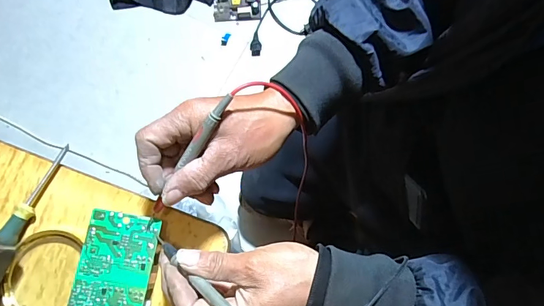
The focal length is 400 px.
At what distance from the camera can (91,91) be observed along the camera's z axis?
101.4cm

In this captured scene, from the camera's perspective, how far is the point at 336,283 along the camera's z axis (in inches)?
12.19

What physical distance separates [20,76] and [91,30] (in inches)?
8.37

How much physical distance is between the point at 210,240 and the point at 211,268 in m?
0.078

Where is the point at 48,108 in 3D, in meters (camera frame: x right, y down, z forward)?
(-0.557, -0.110, 0.995)

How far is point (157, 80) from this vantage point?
104.8cm

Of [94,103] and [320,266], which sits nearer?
[320,266]

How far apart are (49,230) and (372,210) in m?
0.385

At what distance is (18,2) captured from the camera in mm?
1086

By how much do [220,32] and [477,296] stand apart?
0.930 m

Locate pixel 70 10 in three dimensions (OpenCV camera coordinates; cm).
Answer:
(-53.5, -37.6, 108.1)

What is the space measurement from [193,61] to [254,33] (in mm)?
174

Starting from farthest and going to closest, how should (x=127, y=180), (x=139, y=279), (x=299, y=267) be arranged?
(x=127, y=180)
(x=139, y=279)
(x=299, y=267)

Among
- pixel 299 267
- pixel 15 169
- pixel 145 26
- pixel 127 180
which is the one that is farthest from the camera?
pixel 145 26

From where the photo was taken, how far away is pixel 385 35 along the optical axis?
35.2 cm

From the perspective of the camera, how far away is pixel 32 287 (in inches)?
14.53

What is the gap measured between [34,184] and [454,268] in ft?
1.334

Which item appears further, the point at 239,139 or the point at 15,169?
the point at 15,169

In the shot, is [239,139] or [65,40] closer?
[239,139]

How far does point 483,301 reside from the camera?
291mm

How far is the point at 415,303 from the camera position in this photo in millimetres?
300

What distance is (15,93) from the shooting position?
1004 mm

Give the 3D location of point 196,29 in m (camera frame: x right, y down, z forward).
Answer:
(-0.197, -0.320, 1.066)
